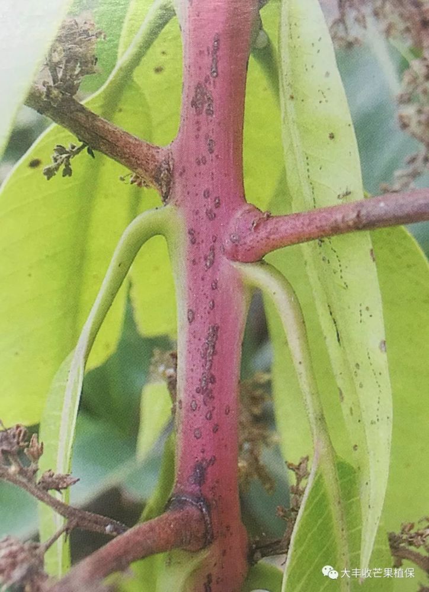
The direct distance between the brown stem segment at (x=107, y=138) and the green mango leaf at (x=74, y=376) works out to 1.9 inches.
The brown stem segment at (x=107, y=138) lies at roughly 8.1 inches from the camera.
